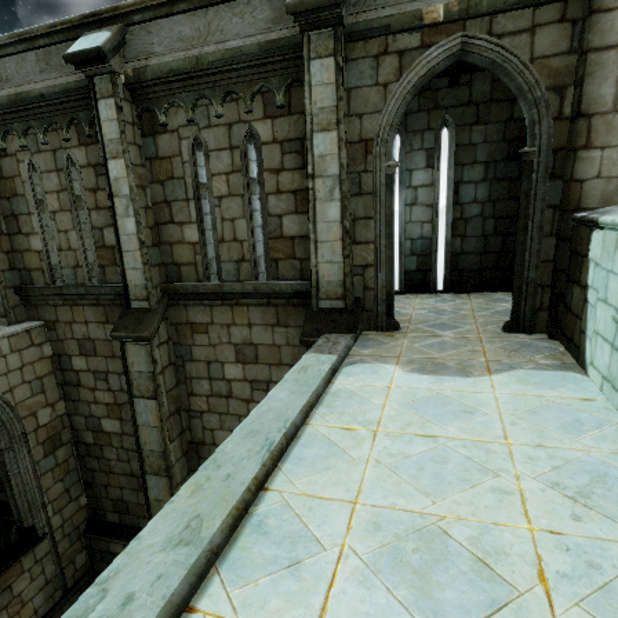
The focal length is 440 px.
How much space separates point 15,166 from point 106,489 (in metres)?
7.36

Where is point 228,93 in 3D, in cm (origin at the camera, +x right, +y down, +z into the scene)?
(-130, -340, 734)

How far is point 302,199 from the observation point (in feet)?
24.3

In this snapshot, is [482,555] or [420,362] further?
[420,362]

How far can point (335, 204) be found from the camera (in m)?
6.86

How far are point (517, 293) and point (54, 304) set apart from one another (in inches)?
351

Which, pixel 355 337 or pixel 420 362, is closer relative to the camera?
pixel 420 362

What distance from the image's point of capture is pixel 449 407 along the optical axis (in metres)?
4.32

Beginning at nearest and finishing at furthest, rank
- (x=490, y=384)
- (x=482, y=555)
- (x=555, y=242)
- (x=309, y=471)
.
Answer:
(x=482, y=555) < (x=309, y=471) < (x=490, y=384) < (x=555, y=242)

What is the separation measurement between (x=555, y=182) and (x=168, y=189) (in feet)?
19.9

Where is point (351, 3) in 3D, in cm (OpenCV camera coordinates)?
(56, -418, 658)

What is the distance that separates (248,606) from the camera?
212 centimetres

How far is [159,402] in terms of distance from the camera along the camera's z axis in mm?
8158

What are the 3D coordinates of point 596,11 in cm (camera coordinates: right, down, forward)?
(321, -329, 545)

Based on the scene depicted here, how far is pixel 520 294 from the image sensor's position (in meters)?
6.62

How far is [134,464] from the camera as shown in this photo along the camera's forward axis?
9672 mm

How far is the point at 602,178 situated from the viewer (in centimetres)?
574

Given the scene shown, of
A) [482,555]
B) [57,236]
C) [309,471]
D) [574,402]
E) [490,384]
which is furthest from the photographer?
[57,236]

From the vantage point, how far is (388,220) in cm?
691

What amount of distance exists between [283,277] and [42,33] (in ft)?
19.2

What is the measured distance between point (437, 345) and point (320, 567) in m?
4.42

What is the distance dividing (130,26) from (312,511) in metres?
8.07

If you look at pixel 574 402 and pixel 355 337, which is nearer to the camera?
pixel 574 402
